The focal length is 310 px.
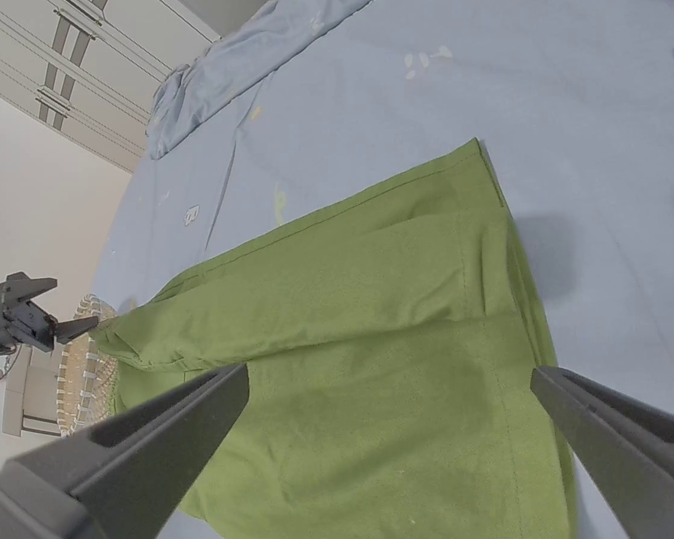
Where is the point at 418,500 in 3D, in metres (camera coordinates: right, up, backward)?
(0.035, -0.114, -0.133)

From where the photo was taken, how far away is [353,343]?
0.192m

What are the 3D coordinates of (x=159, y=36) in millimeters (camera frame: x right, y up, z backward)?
(-759, 892, -966)

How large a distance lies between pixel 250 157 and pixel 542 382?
1.336ft

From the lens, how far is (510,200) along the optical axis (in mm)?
156

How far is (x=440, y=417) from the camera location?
14.3 cm

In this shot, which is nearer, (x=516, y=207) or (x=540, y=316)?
(x=540, y=316)

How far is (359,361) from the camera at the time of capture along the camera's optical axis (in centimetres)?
18.5

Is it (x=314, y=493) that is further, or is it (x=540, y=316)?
(x=314, y=493)

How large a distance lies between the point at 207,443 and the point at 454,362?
11.8cm

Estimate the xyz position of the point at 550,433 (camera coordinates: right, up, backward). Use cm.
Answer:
(8.7, -7.4, -10.8)

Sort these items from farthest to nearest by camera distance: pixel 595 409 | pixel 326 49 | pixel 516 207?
1. pixel 326 49
2. pixel 516 207
3. pixel 595 409

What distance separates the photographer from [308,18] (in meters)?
0.418

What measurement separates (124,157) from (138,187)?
134.2cm

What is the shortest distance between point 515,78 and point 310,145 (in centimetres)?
20.6

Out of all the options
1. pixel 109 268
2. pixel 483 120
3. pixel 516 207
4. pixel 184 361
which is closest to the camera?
pixel 516 207

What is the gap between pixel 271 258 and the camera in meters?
0.281

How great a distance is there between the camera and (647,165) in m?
0.106

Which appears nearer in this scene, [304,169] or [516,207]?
[516,207]

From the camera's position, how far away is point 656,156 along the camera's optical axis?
0.335 feet

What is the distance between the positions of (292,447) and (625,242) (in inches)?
8.59

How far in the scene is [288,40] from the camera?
457 millimetres
